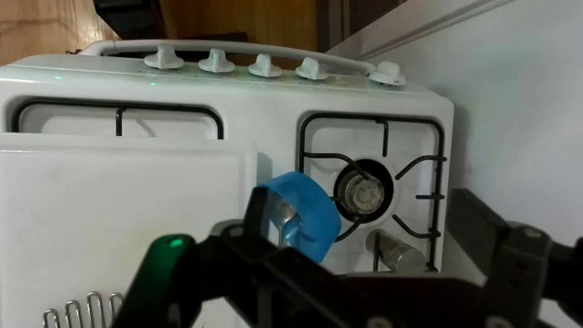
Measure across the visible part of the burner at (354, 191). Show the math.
Actual size ≈ 9.5 cm
Edges: (334, 191), (393, 191)
Size in the image = 393 - 334 = 59 px
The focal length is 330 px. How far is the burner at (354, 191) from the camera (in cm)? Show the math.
Distance = focal length * actual size / size in the image = 330 * 9.5 / 59 = 53.1 cm
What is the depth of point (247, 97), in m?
0.433
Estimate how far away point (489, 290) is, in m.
0.079
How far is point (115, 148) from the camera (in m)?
0.362
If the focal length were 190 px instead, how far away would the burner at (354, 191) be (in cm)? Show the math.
Distance = focal length * actual size / size in the image = 190 * 9.5 / 59 = 30.6 cm
